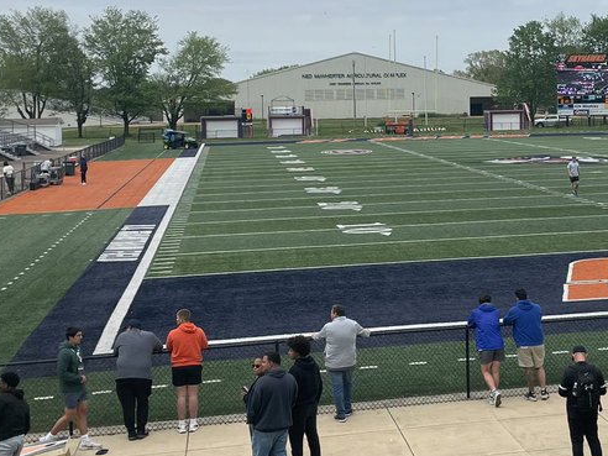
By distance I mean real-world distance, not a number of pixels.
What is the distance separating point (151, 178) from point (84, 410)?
132 feet

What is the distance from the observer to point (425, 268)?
23.5 metres

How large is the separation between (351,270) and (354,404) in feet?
32.8

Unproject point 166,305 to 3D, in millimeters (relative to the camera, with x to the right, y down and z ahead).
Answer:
(-2629, 1501, 20934)

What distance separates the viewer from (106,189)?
153 feet

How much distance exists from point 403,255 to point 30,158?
153 ft

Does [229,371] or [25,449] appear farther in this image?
[229,371]

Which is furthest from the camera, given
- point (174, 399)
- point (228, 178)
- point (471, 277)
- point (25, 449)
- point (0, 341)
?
point (228, 178)

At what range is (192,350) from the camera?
13.0 meters

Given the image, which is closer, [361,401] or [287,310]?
[361,401]

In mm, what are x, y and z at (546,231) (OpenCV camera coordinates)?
(6787, 131, 28250)

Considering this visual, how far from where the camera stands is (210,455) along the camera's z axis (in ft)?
39.7

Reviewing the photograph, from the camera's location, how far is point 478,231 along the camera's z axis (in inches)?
1136

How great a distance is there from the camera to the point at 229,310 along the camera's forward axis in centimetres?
2013

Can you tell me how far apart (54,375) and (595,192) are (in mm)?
26504

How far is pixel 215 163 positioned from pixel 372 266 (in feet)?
126

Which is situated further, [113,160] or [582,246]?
[113,160]

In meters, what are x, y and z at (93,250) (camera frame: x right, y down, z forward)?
(-5.50, 0.55, 28.69)

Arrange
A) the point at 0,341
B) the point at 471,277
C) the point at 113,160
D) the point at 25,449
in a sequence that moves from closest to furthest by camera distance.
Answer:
the point at 25,449 < the point at 0,341 < the point at 471,277 < the point at 113,160

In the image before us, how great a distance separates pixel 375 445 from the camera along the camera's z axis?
12.1 m

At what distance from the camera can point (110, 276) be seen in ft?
80.7

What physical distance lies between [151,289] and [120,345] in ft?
32.2

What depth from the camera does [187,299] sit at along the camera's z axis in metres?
21.5
